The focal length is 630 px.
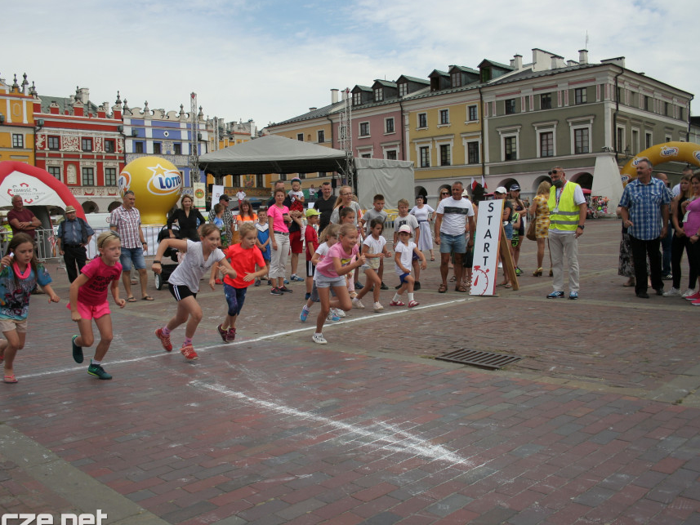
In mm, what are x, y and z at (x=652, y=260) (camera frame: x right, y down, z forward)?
(4715, -37, 9950)

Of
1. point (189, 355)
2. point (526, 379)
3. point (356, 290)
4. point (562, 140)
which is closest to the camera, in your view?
point (526, 379)

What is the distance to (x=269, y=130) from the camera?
245 feet

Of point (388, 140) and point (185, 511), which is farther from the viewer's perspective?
point (388, 140)

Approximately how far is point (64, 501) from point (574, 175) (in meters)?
52.0

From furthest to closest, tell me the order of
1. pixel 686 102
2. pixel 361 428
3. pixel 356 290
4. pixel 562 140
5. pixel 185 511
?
pixel 686 102
pixel 562 140
pixel 356 290
pixel 361 428
pixel 185 511

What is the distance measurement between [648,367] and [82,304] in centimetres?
537

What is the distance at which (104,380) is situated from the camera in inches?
232

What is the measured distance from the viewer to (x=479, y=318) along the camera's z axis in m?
8.61

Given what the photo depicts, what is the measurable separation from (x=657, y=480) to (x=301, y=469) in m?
1.99

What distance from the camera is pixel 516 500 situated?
3304 millimetres

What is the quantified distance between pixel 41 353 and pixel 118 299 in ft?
5.68

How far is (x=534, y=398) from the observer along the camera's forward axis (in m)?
5.02

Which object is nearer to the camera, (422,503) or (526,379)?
(422,503)

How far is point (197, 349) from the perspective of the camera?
732cm

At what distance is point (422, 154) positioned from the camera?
60465 mm

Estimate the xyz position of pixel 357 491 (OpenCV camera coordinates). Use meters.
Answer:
(0.04, 1.25, 3.43)

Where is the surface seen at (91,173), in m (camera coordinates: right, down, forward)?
(-27.61, -9.49, 66.33)

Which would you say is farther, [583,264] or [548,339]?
[583,264]

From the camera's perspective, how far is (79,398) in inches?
209

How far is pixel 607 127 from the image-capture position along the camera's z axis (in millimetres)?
48439

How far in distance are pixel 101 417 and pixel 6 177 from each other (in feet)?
65.7

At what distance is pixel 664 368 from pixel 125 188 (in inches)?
745
